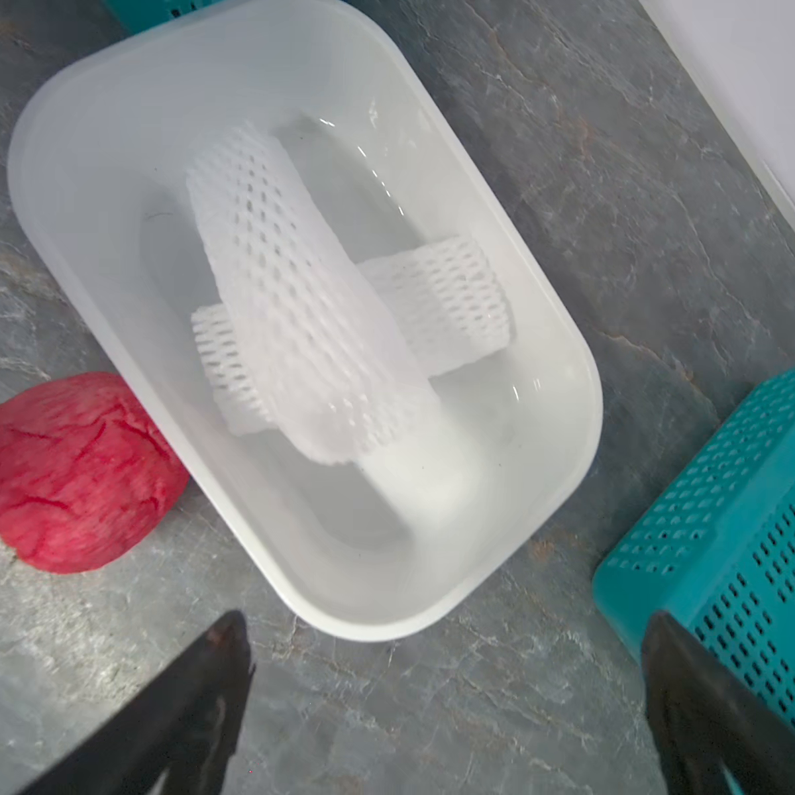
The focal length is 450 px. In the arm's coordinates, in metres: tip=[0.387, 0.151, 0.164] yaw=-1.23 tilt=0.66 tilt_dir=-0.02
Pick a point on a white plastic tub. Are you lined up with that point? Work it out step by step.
White plastic tub: at (373, 542)
Where the gripper would land if lowered straight down: (368, 531)
Offset right in the image ≈ 0.003 m
Offset up in the image ≈ -0.004 m
Image right, in the arm's axes = (cos(yaw), sin(yaw)) = (cos(-1.23), sin(-1.23)) = (0.334, -0.942)
Image up, in the arm's axes = (-sin(yaw), cos(yaw)) = (0.942, 0.334)
Move = offset right · image right + offset up · image up = 0.003 · (0.334, -0.942) + (-0.004) · (0.942, 0.334) = (-0.003, -0.004) m
New position = tip + move = (0.387, 0.151) + (-0.003, -0.004) = (0.384, 0.147) m
Distance to move = √((-0.003)² + (-0.004)²) = 0.005 m
Lined up (within 0.02 m)? 0.005 < 0.02, so yes
